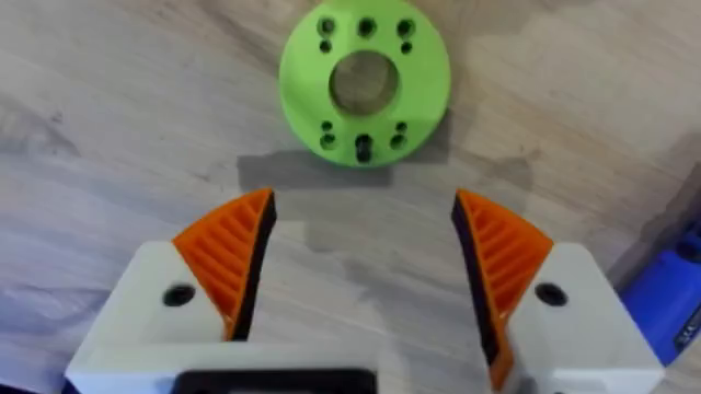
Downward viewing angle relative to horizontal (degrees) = 65
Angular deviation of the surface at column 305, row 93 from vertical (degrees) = 89
